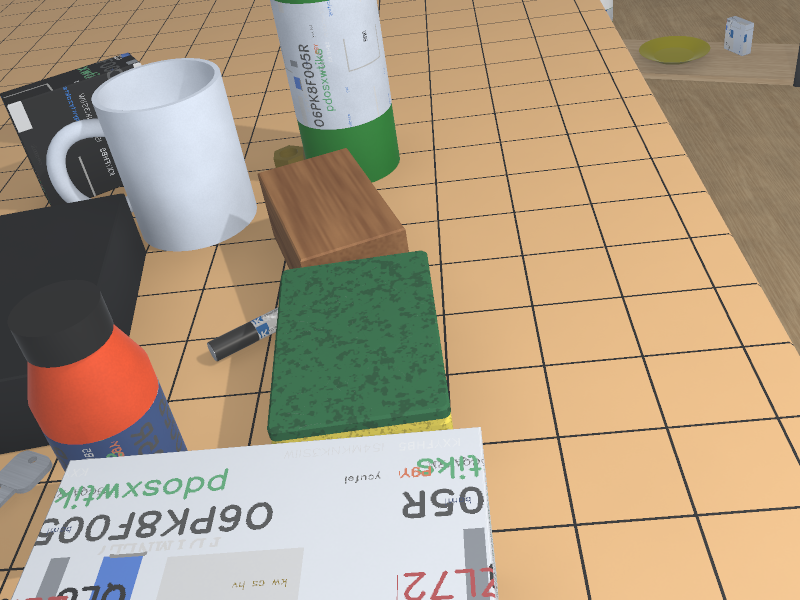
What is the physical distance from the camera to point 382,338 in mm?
342

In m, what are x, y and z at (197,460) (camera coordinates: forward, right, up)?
(0.255, -0.061, -0.048)

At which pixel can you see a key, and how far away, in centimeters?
[22, 474], 36.1 centimeters

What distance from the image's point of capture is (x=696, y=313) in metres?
0.390

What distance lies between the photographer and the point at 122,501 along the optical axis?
24.6cm

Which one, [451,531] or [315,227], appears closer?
[451,531]

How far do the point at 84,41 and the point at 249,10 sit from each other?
163 mm

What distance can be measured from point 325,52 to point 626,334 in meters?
0.229

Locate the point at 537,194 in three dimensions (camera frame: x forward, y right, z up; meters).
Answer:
(0.490, 0.080, 0.061)

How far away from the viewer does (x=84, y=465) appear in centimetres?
26.0

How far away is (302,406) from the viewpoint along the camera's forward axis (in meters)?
0.317

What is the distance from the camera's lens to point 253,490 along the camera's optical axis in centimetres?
24.3

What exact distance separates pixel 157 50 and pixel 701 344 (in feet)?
1.940

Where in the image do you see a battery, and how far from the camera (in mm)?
(243, 335), 407 mm

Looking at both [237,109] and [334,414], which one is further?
[237,109]

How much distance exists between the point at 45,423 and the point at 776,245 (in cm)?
154.0

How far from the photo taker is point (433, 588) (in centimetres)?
21.0

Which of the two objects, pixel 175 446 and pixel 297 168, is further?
pixel 297 168

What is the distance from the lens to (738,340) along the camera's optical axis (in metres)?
0.372
